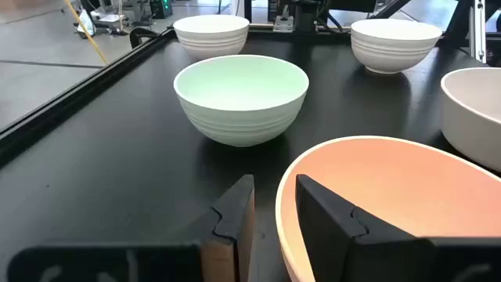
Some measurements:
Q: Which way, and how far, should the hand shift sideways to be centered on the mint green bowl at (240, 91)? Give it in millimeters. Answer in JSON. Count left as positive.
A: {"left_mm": 28}
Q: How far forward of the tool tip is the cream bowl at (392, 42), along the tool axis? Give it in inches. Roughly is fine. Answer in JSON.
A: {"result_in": 14}
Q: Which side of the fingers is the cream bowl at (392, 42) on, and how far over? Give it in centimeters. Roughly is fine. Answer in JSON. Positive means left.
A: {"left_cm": -22}
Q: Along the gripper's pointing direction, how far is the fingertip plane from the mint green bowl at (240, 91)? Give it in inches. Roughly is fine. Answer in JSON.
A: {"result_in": 10}
